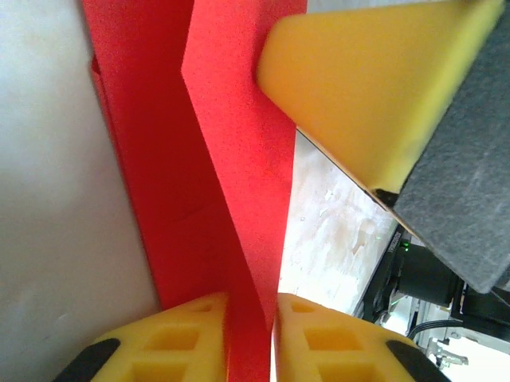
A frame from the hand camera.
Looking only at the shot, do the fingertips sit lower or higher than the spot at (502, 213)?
lower
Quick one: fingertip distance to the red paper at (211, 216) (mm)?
35 mm
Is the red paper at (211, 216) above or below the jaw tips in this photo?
above
